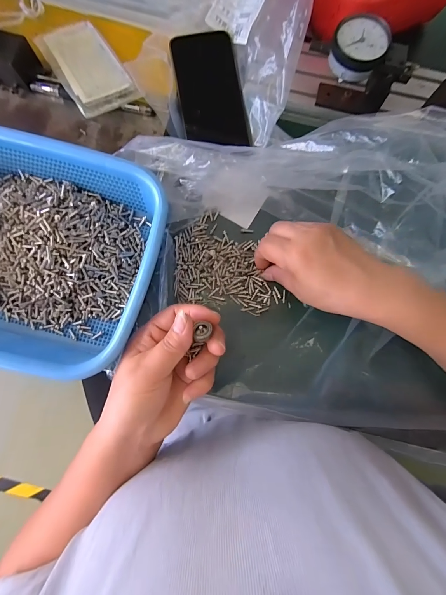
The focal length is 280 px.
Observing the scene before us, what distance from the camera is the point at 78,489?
0.807 feet

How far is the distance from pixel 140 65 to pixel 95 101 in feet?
0.212

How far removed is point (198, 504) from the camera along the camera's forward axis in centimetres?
19.8

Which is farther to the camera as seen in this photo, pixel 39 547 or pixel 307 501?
pixel 39 547

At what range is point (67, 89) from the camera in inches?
12.54

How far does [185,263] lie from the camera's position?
323mm

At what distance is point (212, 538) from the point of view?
0.574ft

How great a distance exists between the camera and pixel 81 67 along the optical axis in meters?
0.327

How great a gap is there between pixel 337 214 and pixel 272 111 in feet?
0.463

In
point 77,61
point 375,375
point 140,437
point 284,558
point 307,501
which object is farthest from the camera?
point 77,61

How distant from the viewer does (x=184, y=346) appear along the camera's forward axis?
0.230 metres

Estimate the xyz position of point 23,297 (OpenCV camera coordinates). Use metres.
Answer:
(-0.210, -0.001, 0.298)

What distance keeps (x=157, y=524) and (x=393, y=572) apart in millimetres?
138

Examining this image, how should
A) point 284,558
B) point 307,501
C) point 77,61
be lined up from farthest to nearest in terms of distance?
point 77,61, point 307,501, point 284,558

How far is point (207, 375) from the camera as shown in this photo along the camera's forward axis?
9.73 inches

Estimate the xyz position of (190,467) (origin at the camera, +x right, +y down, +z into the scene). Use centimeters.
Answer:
(-2.6, 13.8, 23.3)

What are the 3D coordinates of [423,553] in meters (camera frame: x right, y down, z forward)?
(0.109, 0.138, 0.156)

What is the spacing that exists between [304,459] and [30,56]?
0.506 m

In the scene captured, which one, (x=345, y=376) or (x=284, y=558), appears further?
(x=345, y=376)

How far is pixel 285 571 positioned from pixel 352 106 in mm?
422

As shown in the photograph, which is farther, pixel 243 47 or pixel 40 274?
pixel 243 47

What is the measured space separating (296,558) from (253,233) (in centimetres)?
28.2

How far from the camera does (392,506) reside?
0.180 meters
